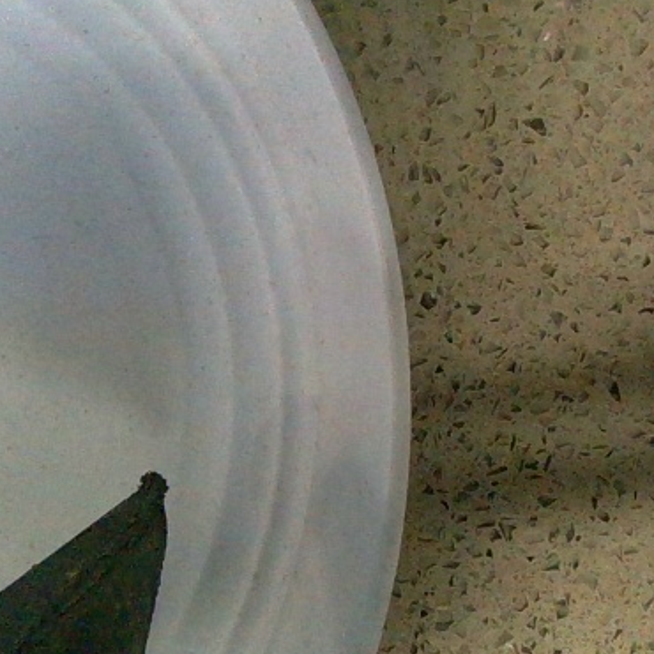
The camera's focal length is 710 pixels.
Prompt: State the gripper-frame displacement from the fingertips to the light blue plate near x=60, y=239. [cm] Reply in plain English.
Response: To get to the light blue plate near x=60, y=239: 6.2 centimeters left, 2.9 centimeters up and 3.1 centimeters forward.

